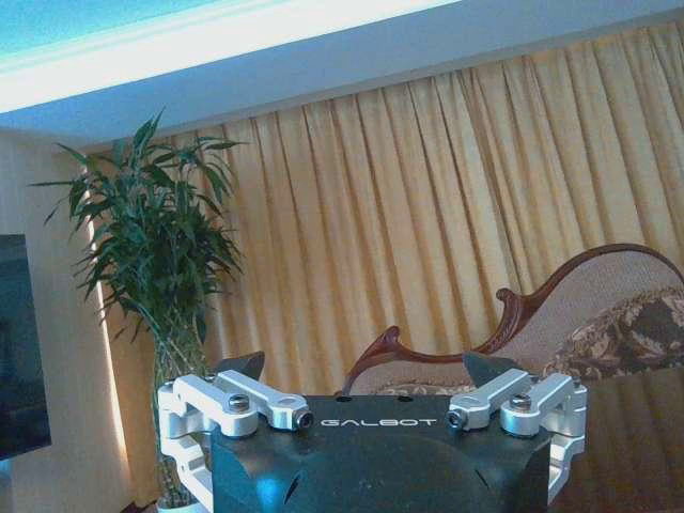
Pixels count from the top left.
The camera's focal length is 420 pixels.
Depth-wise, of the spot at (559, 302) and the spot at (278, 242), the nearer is the spot at (559, 302).
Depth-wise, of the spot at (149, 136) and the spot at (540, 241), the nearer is the spot at (149, 136).
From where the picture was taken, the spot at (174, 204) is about 210 centimetres away.
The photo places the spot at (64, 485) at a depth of 216 centimetres.
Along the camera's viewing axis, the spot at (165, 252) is 193 centimetres out.
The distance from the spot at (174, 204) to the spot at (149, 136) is 35 centimetres.
